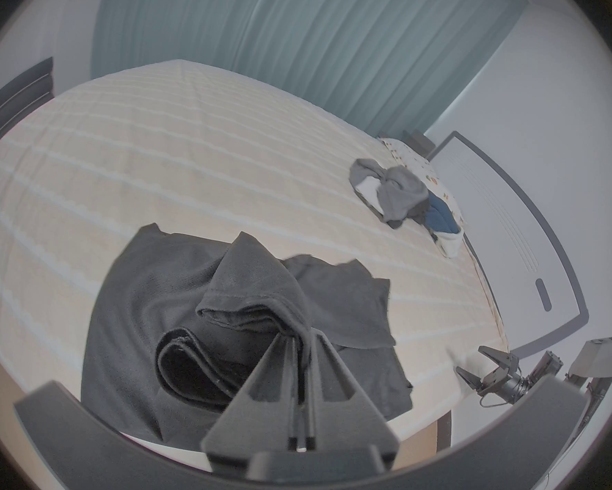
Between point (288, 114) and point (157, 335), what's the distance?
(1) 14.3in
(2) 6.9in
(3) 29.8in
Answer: (3)
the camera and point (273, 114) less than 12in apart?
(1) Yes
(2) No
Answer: (2)
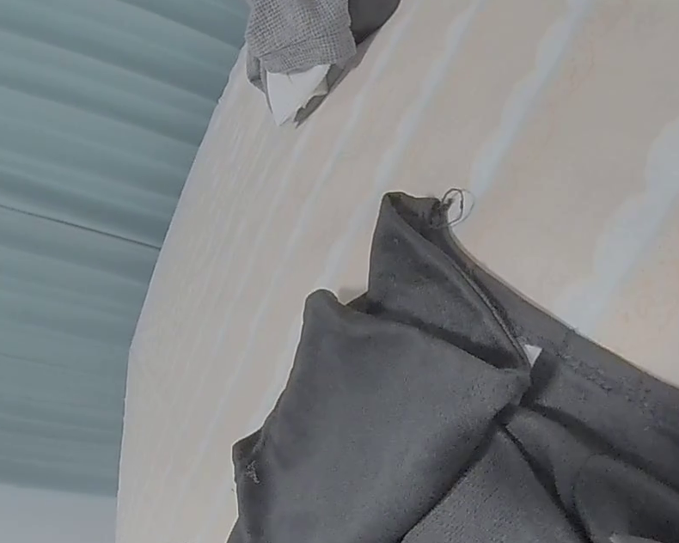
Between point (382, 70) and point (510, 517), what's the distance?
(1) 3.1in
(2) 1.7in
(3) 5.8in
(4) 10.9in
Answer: (4)
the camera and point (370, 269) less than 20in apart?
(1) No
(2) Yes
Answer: (2)
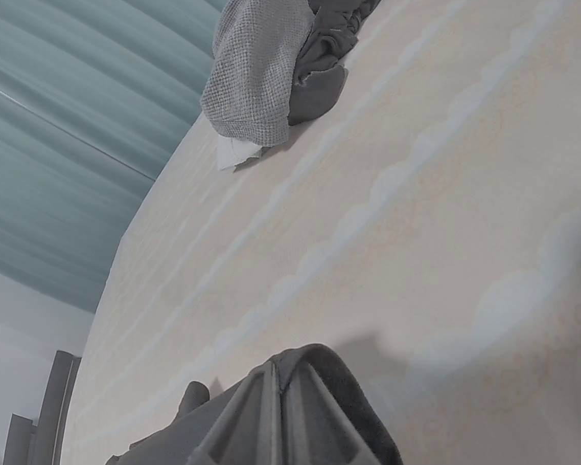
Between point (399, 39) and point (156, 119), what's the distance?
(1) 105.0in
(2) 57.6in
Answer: (2)
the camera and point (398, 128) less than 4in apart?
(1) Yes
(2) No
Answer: (2)
